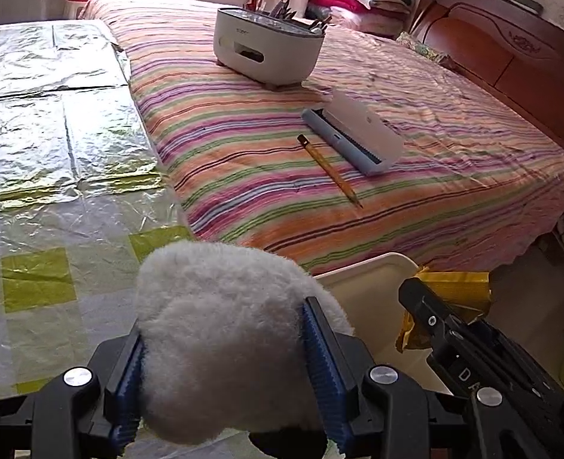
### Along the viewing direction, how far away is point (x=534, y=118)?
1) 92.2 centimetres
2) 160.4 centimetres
2

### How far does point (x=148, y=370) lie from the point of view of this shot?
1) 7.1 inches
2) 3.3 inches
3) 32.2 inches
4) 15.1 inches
2

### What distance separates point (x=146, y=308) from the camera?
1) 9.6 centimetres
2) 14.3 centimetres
1

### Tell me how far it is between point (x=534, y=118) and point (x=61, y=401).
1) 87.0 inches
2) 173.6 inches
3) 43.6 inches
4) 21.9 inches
1

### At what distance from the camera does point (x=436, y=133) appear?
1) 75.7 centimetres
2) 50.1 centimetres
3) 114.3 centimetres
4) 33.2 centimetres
1

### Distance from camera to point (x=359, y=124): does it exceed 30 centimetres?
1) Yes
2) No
1

